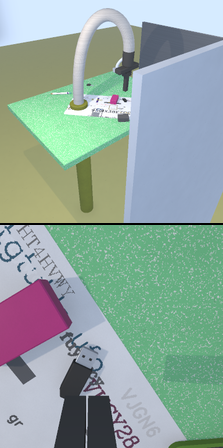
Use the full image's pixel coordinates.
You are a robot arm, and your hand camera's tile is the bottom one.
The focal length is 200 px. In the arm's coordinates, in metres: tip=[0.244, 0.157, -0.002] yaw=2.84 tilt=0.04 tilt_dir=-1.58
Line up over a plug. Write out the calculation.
Plug: pixel (78, 373)
Where the gripper would land: (88, 372)
Offset right in the image ≈ -0.007 m
Offset up in the image ≈ 0.000 m
Image right, in the arm's axes = (cos(yaw), sin(yaw)) = (cos(2.84), sin(2.84)) = (-0.955, 0.297)
Image up, in the arm's axes = (-sin(yaw), cos(yaw)) = (-0.297, -0.955)
Move = offset right · image right + offset up · image up = -0.007 · (-0.955, 0.297) + 0.000 · (-0.297, -0.955) = (0.007, -0.002) m
Goal = tip + move = (0.244, 0.157) + (0.007, -0.002) = (0.251, 0.155) m
Distance to move = √(0.007² + (-0.002)²) = 0.007 m
Lined up already (within 0.02 m)? 0.007 < 0.02, so yes
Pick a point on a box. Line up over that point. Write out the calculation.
Box: pixel (11, 328)
Where the gripper would land: (88, 372)
Offset right in the image ≈ -0.046 m
Offset up in the image ≈ 0.034 m
Image right, in the arm's axes = (cos(yaw), sin(yaw)) = (cos(2.84), sin(2.84)) = (-0.955, 0.297)
Image up, in the arm's axes = (-sin(yaw), cos(yaw)) = (-0.297, -0.955)
Move = offset right · image right + offset up · image up = -0.046 · (-0.955, 0.297) + 0.034 · (-0.297, -0.955) = (0.034, -0.046) m
Goal = tip + move = (0.244, 0.157) + (0.034, -0.046) = (0.278, 0.111) m
Distance to move = √(0.034² + (-0.046)²) = 0.057 m
Lined up already (within 0.02 m)? 0.057 ≥ 0.02, so no
